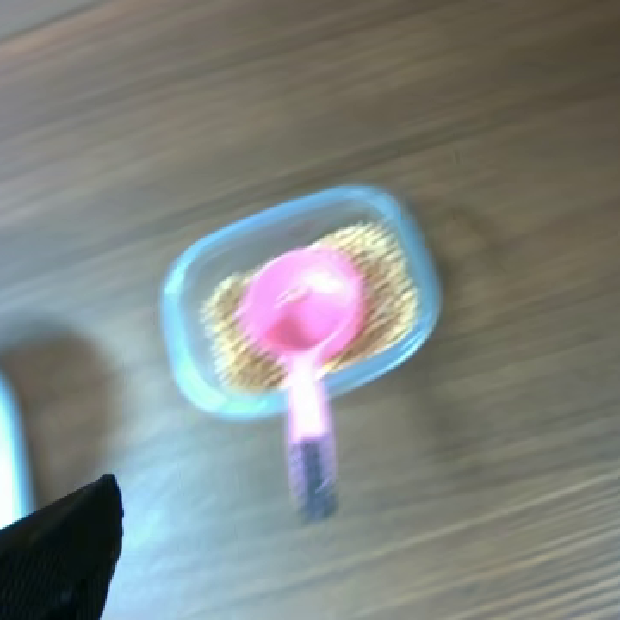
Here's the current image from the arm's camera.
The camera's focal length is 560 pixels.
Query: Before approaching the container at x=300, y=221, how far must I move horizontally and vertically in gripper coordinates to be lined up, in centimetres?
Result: It's 6.0 centimetres left and 2.6 centimetres down in the gripper's frame.
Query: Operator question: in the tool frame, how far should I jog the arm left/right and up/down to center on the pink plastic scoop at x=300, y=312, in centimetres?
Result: It's 6.1 centimetres left and 8.1 centimetres down.
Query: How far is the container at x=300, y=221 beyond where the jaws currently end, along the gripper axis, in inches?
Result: 10.8 inches or so.
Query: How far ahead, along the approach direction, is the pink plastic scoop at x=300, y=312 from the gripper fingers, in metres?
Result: Estimated 0.255 metres.
